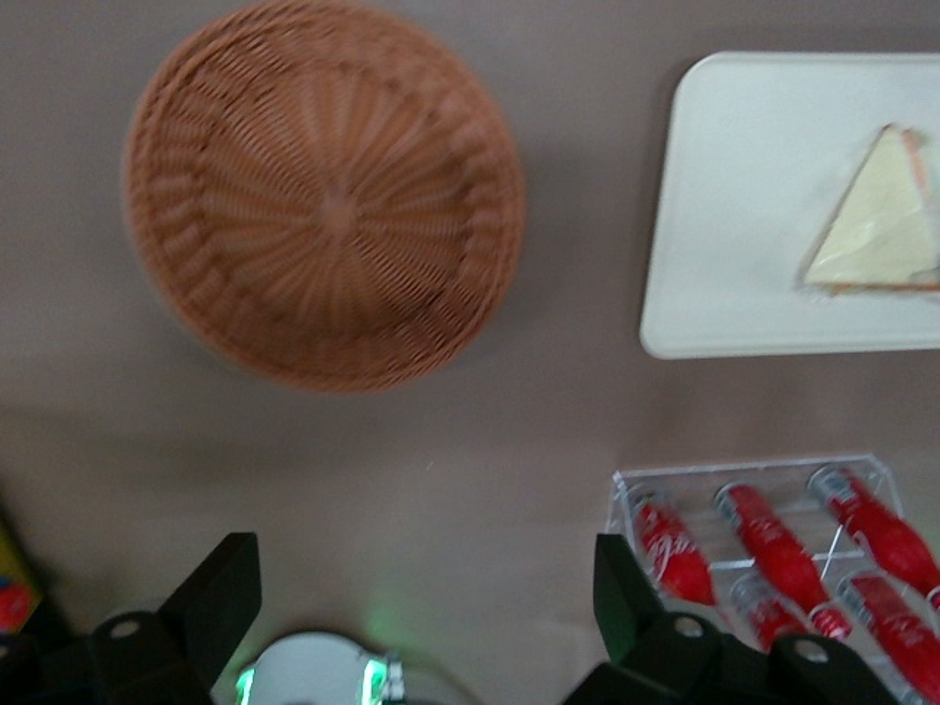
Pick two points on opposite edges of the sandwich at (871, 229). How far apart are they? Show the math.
Real size: about 13.8 cm
Edges: (871, 146), (871, 290)
Apparent size = 290 - 146 = 144 px
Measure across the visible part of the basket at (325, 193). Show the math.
Real size: about 28.7 cm
Edges: (131, 126), (515, 260)
Apparent size = sqrt((515 - 131)^2 + (260 - 126)^2) = 407 px
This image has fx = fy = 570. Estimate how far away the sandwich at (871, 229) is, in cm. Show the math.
Distance = focal length * real size / apparent size = 570 * 13.8 / 144 = 54.6 cm
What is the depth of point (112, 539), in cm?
62.0
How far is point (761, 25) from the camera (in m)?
0.444
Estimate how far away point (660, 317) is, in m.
0.548
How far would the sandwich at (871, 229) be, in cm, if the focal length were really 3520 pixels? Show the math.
Distance = focal length * real size / apparent size = 3520 * 13.8 / 144 = 337.3 cm
